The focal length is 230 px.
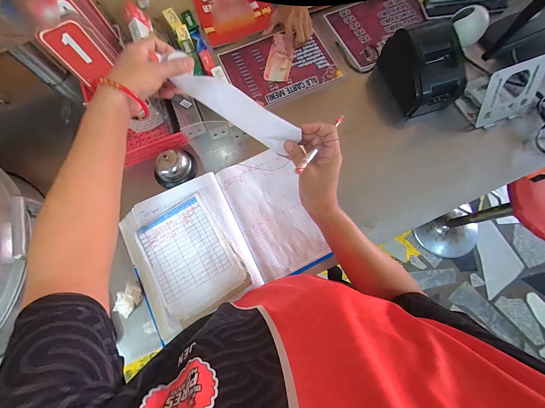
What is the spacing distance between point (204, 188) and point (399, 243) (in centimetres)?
127.2

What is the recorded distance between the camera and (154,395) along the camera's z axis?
0.202 m

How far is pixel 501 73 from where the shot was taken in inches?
19.19

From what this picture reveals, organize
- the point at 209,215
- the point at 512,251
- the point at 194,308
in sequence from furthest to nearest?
the point at 512,251, the point at 209,215, the point at 194,308

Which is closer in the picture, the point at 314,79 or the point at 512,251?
the point at 314,79

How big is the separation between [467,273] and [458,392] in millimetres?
1543

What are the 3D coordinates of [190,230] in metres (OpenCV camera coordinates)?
(-0.162, 0.052, 0.458)

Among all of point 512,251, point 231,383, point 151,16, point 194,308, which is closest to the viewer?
point 231,383

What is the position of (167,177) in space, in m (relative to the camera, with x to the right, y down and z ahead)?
(-0.235, -0.059, 0.518)

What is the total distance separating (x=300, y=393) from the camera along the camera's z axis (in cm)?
18.3

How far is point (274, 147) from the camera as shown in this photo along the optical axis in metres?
0.346

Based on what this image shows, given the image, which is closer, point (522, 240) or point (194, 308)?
point (194, 308)

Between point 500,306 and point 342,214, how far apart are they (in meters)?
1.544

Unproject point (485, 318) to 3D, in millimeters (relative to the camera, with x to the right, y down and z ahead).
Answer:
(1132, 608, 1231)

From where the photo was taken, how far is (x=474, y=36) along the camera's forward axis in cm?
53.5

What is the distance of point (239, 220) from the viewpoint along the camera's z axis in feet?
1.618

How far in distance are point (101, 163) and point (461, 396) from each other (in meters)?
0.407

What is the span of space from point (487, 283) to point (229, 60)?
1692 millimetres

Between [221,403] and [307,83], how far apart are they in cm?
64.0

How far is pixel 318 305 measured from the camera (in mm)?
256

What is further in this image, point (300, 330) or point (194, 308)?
point (194, 308)

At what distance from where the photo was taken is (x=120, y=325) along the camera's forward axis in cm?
45.4

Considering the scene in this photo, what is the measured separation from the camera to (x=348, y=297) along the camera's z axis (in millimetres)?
254
